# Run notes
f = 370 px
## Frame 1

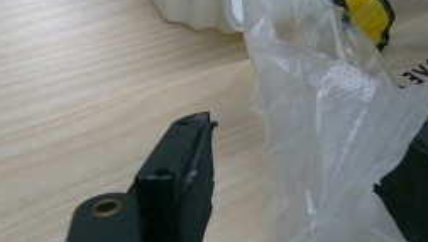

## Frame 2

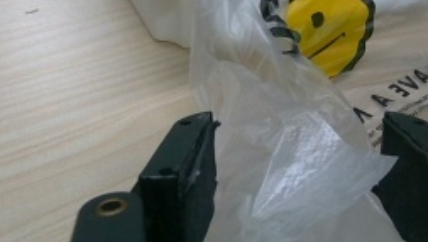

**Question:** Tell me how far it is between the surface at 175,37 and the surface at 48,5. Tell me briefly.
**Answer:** Best guess: 10 centimetres.

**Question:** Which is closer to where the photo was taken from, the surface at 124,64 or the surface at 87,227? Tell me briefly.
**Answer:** That's the surface at 87,227.

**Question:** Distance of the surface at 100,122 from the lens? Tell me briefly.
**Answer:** I'd say 23 centimetres.

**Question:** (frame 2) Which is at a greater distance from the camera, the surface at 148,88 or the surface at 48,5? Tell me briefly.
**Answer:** The surface at 48,5.

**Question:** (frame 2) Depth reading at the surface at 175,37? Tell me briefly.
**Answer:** The camera is 26 centimetres from the surface at 175,37.

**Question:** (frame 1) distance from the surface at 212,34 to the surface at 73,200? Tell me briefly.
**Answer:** It's about 14 centimetres.

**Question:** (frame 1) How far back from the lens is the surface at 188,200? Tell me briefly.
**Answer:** That's 8 centimetres.

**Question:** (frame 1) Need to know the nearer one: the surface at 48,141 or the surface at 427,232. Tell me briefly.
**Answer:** That's the surface at 427,232.

